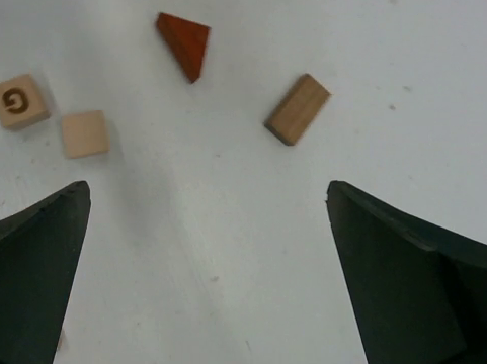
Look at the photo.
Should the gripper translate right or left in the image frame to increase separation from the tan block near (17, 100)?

Right.

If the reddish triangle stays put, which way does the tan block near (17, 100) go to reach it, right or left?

Right.

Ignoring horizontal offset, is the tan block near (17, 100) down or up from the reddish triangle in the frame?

Down.

